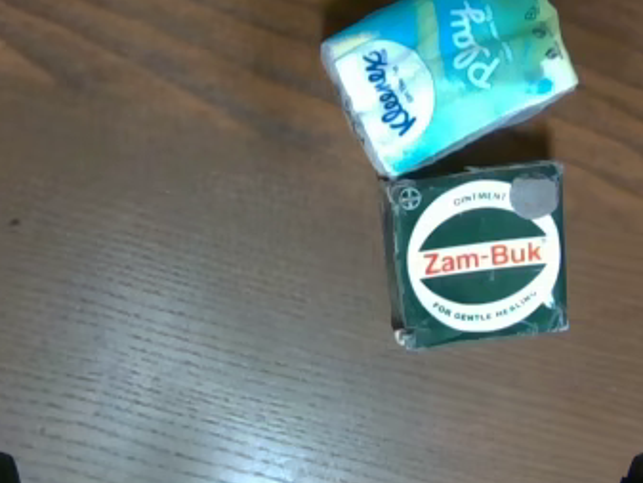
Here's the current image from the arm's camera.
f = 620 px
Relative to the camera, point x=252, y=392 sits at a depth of 0.25 m.
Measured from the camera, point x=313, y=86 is 0.24 m away.
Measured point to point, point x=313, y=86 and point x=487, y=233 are 0.08 m apart.
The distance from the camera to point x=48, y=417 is 0.25 m.
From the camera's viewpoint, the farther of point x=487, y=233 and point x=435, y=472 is point x=435, y=472.
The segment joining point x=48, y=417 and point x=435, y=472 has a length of 0.16 m.
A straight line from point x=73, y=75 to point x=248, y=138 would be 0.07 m long.
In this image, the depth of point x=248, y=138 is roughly 0.24 m.
